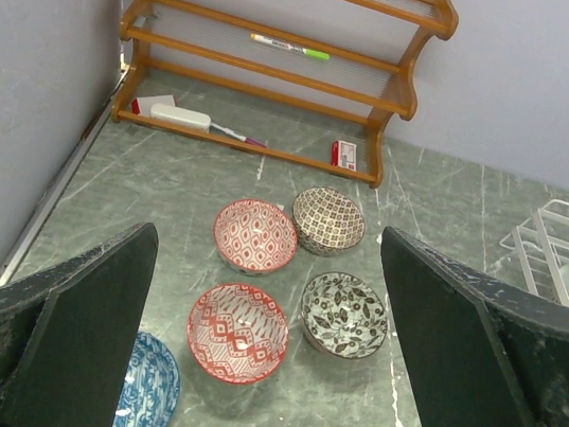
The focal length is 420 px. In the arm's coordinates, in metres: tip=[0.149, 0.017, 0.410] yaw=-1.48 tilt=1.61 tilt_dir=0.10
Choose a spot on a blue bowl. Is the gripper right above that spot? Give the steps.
Blue bowl: pixel (150, 391)
Spot straight below the gripper: below the image
Error right in the image ≈ -0.031 m
Error up in the image ≈ 0.048 m
Image right, in the arm's axes = (cos(yaw), sin(yaw)) = (cos(-1.48), sin(-1.48)) = (0.091, -0.996)
Image up, in the arm's axes = (-sin(yaw), cos(yaw)) = (0.996, 0.091)
Move = error right · image right + error up · image up = -0.031 · (0.091, -0.996) + 0.048 · (0.996, 0.091) = (0.045, 0.035) m
Goal = tip + move = (0.149, 0.017) + (0.045, 0.035) = (0.194, 0.052) m
Distance to move = √(0.045² + 0.035²) = 0.057 m
Lined up (within 0.02 m)? 0.057 ≥ 0.02, so no
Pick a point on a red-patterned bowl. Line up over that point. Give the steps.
Red-patterned bowl: pixel (237, 327)
Spot straight below the gripper: below the image
Error right in the image ≈ 0.061 m
Error up in the image ≈ 0.132 m
Image right, in the arm's axes = (cos(yaw), sin(yaw)) = (cos(-1.48), sin(-1.48)) = (0.091, -0.996)
Image up, in the arm's axes = (-sin(yaw), cos(yaw)) = (0.996, 0.091)
Move = error right · image right + error up · image up = 0.061 · (0.091, -0.996) + 0.132 · (0.996, 0.091) = (0.137, -0.049) m
Goal = tip + move = (0.149, 0.017) + (0.137, -0.049) = (0.286, -0.032) m
Distance to move = √(0.137² + (-0.049)²) = 0.145 m
Lined up before the move (within 0.02 m)? 0.145 ≥ 0.02, so no
